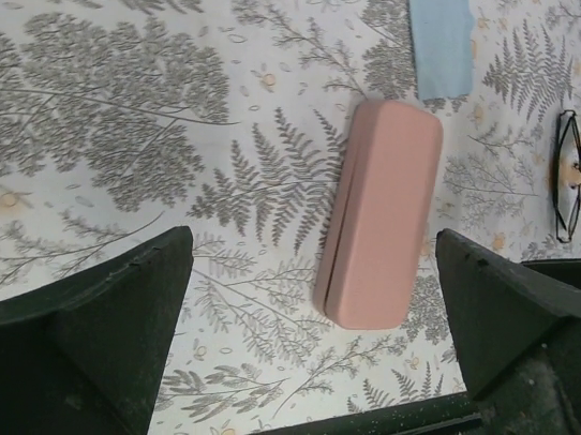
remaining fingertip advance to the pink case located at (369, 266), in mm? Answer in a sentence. The forward distance from the fingertips along the tool axis to the pink case located at (369, 266) is 62 mm.
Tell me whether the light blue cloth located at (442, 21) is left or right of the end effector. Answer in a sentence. To line up with the light blue cloth located at (442, 21), the gripper must shift right.
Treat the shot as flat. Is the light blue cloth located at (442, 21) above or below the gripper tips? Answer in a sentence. The light blue cloth located at (442, 21) appears above the gripper tips in the shot.
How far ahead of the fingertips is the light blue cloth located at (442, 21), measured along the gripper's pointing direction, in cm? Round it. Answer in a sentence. The along-axis distance from the fingertips to the light blue cloth located at (442, 21) works out to 25 cm.
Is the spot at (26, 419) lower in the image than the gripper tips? Yes.
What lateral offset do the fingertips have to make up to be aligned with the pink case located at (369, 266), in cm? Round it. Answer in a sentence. Laterally, the pink case located at (369, 266) lies away from the gripper tips by 4 cm right.
